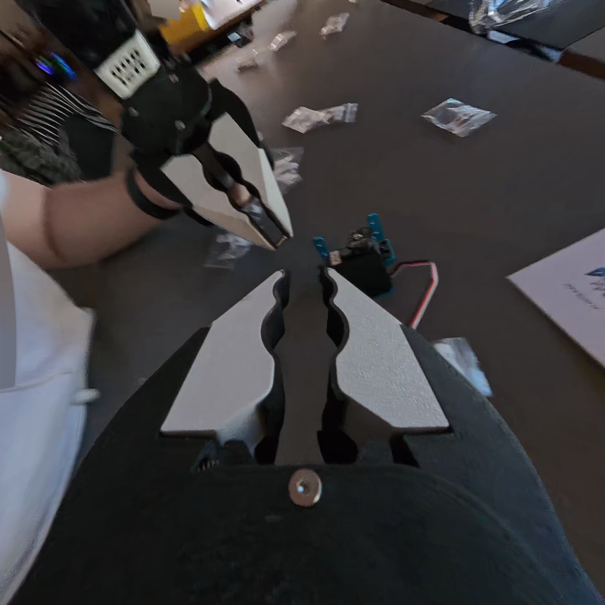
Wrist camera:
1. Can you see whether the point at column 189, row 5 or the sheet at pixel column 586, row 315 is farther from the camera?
The point at column 189, row 5.
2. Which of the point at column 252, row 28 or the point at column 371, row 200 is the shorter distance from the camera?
The point at column 371, row 200.
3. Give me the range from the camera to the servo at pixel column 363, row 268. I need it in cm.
Around 19.3 centimeters.
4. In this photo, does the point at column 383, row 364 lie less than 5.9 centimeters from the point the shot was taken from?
No.
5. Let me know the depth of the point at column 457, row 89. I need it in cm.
Around 30.0 centimeters.
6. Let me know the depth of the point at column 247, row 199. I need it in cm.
Around 25.9 centimeters.
